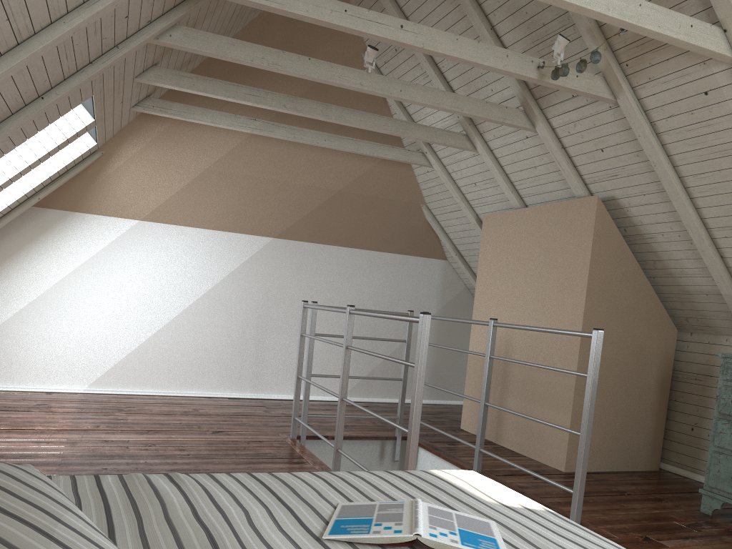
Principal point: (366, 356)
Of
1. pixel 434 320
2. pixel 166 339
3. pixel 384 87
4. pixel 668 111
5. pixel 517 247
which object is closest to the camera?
pixel 668 111

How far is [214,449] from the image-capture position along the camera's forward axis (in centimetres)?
333

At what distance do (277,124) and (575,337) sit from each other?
2.33 m

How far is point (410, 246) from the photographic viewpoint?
5.41 meters

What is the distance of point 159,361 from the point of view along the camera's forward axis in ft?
15.7

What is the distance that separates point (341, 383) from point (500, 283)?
5.60 feet

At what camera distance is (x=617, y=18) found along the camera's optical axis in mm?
2130

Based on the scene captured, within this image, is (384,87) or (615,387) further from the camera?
(615,387)

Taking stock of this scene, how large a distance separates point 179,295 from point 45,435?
1771mm

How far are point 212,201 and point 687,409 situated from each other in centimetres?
352

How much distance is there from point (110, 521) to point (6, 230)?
13.4 ft

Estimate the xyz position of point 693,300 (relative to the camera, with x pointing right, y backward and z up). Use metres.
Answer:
(1.85, -3.55, 0.31)

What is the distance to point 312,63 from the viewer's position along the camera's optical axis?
2.96 metres

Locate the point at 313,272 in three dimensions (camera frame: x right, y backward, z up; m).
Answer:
(-0.43, -5.17, 0.69)

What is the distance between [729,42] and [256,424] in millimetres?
3128

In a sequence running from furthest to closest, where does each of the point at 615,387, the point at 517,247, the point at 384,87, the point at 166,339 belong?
the point at 166,339 → the point at 517,247 → the point at 615,387 → the point at 384,87

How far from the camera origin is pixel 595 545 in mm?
1084

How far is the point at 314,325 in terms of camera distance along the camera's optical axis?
149 inches

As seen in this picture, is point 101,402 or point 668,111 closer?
point 668,111

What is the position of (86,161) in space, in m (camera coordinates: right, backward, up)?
(-1.87, -4.19, 1.30)

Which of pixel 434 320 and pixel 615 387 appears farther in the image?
pixel 434 320

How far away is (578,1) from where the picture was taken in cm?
206

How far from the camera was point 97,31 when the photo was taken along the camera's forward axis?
90.6 inches
